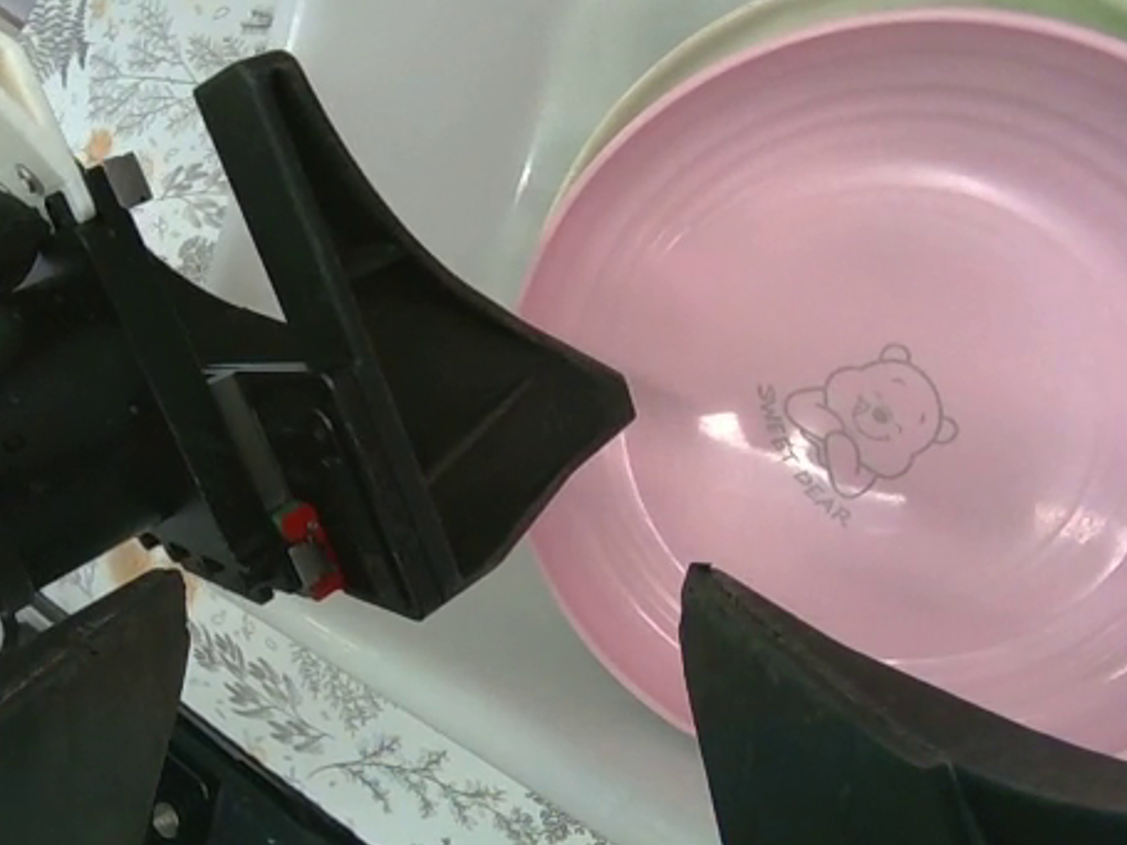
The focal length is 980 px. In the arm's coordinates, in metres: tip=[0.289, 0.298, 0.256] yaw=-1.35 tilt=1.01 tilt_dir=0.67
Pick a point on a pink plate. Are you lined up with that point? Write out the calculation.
Pink plate: at (887, 407)
Where the gripper would land if it went straight down: (749, 531)
Gap right in the picture ≈ 0.037 m
Gap up in the picture ≈ 0.035 m
Picture right, in the arm's axes = (cos(yaw), sin(yaw)) = (cos(-1.35), sin(-1.35)) = (0.219, -0.976)
Picture up, in the arm's axes = (-sin(yaw), cos(yaw)) = (0.976, 0.219)
Move = gap right * picture right + gap up * picture up = 0.037 * (0.219, -0.976) + 0.035 * (0.976, 0.219) = (0.042, -0.028) m
New position = tip + move = (0.289, 0.298) + (0.042, -0.028) = (0.331, 0.270) m
Distance to move = sqrt(0.042^2 + (-0.028)^2) = 0.050 m
Lined up (within 0.02 m)? 0.050 >= 0.02, so no
